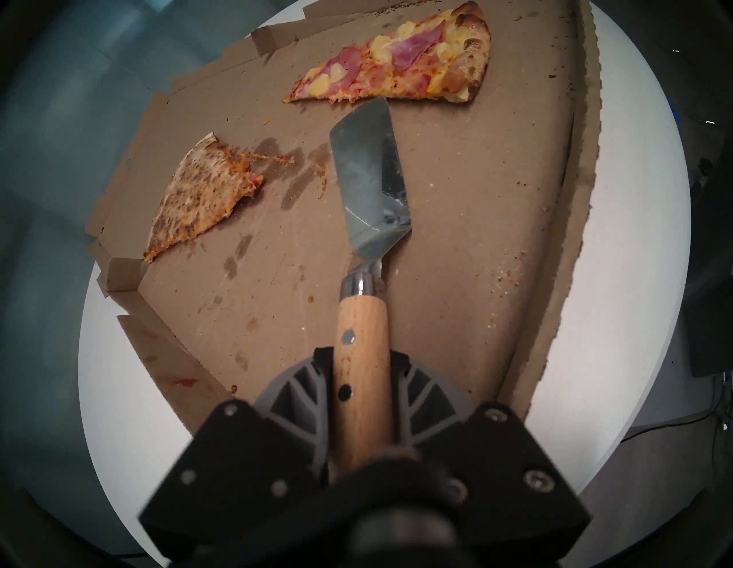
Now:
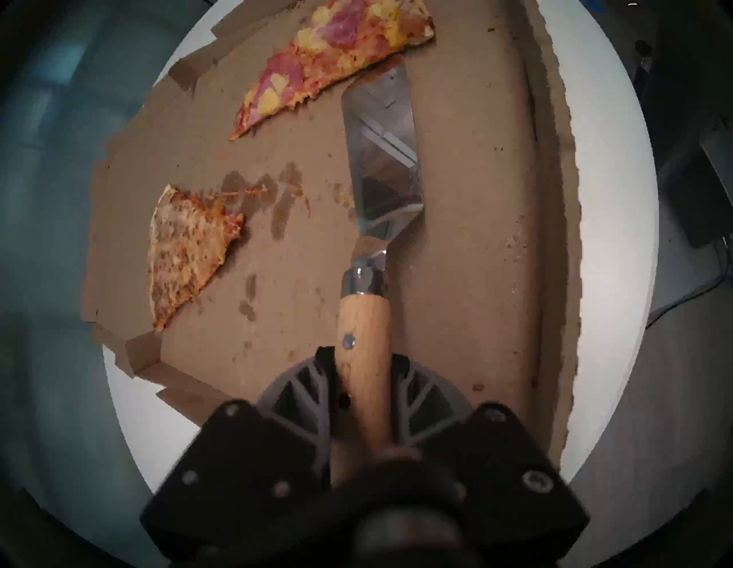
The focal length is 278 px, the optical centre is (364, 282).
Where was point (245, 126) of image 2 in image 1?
[296, 96]
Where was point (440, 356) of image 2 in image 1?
hidden
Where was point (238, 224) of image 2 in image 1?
[255, 183]
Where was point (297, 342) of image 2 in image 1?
[263, 312]
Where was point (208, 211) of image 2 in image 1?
[235, 164]
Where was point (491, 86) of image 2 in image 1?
[535, 125]
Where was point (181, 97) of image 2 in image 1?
[255, 61]
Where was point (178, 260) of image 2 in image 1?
[189, 201]
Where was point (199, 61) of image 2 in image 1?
[282, 33]
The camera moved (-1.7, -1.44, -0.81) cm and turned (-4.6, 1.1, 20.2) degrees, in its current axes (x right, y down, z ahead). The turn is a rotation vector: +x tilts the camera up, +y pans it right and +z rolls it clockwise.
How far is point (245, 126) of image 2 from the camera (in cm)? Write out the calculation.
Same point in image 1: (296, 96)
Lens distortion: too large to triangulate
Estimated depth: about 25.0 cm
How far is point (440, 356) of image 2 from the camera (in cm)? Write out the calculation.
Same point in image 1: hidden, so can't triangulate
Estimated depth: about 14.7 cm
